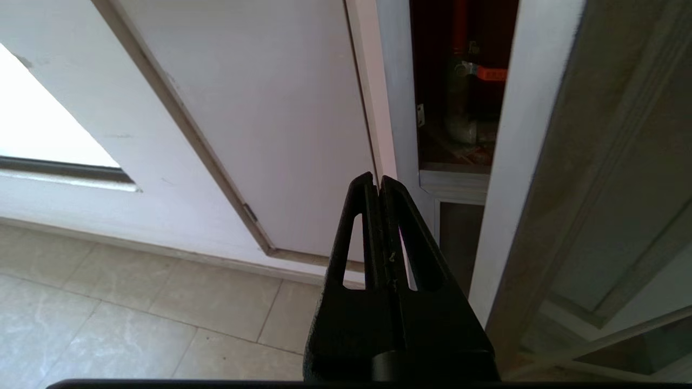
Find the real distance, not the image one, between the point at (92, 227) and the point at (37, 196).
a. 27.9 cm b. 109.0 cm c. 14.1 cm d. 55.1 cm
a

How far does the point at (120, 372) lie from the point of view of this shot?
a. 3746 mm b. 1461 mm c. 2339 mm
b

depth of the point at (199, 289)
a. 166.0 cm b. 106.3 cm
a

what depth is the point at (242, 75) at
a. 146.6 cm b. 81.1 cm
b

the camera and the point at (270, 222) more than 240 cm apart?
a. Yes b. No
b

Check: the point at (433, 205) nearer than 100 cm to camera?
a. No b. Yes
b

